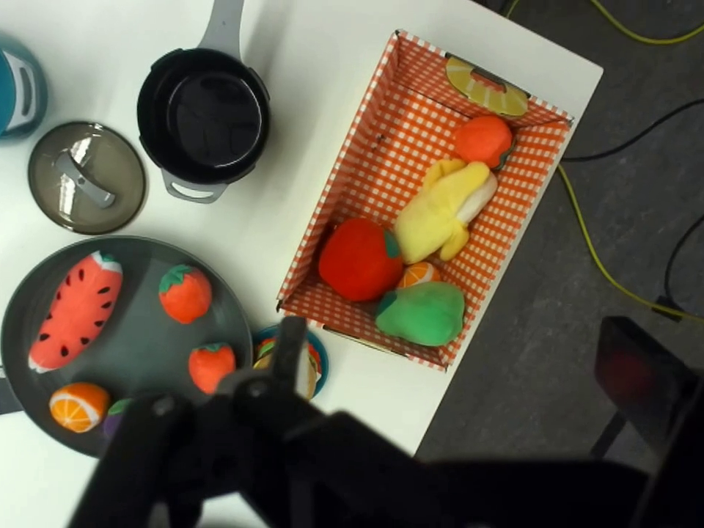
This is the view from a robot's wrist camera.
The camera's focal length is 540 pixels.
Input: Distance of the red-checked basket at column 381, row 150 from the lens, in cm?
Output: 55.8
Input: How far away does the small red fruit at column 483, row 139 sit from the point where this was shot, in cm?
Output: 51.7
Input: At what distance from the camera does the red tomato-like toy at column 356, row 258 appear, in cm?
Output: 50.5
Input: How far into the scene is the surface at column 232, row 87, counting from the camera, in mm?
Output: 526
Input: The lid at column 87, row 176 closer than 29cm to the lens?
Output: No
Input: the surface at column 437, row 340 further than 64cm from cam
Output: No
